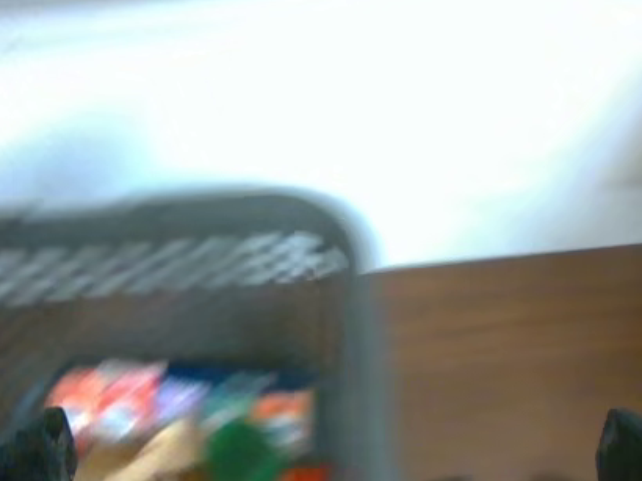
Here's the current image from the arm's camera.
Question: Is the basket at pixel (x=213, y=279) rightward of where the gripper currently is? Yes or no?
Answer: no

Question: Robot, how far forward along the gripper's pointing direction is the basket at pixel (x=213, y=279) from your fingertips? A rough figure will do. Don't use digits.
Answer: thirty-four centimetres

